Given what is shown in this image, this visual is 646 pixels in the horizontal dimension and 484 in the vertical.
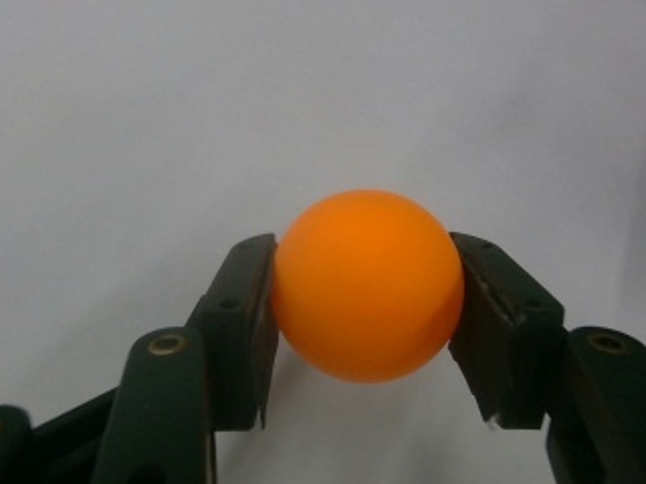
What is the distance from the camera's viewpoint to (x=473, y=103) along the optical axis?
21.5cm

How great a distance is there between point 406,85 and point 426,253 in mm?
161

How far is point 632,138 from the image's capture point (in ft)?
0.741

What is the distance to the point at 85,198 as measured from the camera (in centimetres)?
14.8

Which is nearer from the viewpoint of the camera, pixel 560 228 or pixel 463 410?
pixel 463 410

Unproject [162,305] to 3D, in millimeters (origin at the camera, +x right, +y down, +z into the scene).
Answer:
(-50, 20, 136)

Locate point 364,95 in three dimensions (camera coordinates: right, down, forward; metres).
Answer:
(0.019, -0.067, 0.202)

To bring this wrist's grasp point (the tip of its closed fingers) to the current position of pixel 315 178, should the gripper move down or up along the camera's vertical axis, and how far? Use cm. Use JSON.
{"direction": "up", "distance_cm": 3.2}

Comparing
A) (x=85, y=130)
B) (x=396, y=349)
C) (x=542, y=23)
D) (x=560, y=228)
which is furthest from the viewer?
(x=542, y=23)

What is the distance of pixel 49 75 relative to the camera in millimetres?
171

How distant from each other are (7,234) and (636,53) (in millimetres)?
341

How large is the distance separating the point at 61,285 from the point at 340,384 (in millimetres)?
90

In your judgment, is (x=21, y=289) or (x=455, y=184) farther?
(x=455, y=184)

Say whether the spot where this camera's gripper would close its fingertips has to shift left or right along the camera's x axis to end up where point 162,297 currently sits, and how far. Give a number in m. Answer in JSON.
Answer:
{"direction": "left", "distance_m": 0.059}

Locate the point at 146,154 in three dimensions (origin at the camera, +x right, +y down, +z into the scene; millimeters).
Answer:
(-66, -33, 162)

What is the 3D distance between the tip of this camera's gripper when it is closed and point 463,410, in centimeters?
6.3

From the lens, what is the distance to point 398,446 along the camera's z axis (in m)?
0.129

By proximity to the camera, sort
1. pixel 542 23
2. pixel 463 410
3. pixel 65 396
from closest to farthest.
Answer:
pixel 65 396, pixel 463 410, pixel 542 23

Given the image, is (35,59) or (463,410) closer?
(463,410)

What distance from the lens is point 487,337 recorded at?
0.075 m

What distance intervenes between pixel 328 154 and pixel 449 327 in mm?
115

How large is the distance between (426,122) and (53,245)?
15.8 centimetres

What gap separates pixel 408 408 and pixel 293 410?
1.41 inches

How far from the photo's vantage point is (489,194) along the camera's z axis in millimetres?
187

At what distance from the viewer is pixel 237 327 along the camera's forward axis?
69mm

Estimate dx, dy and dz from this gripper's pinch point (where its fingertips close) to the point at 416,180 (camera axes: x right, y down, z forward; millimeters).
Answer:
(30, -33, 69)

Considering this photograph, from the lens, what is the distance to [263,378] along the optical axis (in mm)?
81
